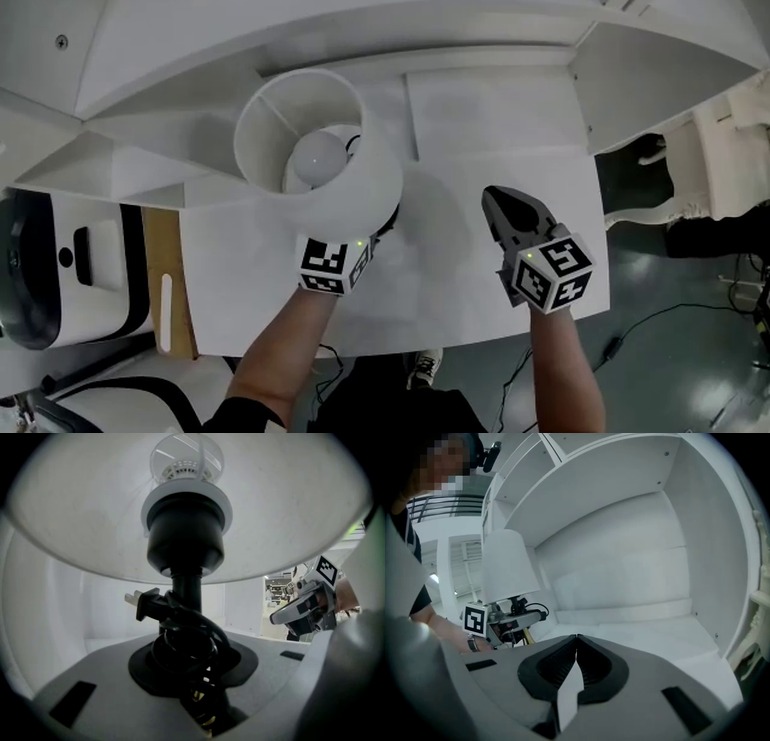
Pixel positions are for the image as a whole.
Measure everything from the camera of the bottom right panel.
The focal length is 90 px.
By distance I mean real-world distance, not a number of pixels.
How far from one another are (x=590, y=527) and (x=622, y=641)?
0.452 m

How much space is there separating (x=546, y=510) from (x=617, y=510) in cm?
25.8

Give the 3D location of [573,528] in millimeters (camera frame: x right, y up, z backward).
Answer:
(-23, 278, -376)

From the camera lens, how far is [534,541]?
0.415 metres

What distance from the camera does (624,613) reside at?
358 millimetres

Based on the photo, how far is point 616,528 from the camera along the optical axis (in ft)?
0.968

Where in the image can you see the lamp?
(508, 568)

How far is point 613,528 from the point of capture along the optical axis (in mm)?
300

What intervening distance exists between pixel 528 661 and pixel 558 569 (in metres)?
0.460

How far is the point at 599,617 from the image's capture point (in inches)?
16.48

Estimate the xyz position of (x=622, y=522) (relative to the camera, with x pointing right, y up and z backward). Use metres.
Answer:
(0.165, 0.249, -0.279)

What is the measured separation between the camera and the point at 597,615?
16.61 inches

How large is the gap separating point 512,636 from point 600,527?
1.589ft

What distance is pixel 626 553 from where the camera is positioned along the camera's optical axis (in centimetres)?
30.5

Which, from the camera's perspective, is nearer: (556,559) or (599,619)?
(599,619)

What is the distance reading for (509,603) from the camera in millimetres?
347

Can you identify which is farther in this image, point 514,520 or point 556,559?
point 556,559

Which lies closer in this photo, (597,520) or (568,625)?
(597,520)
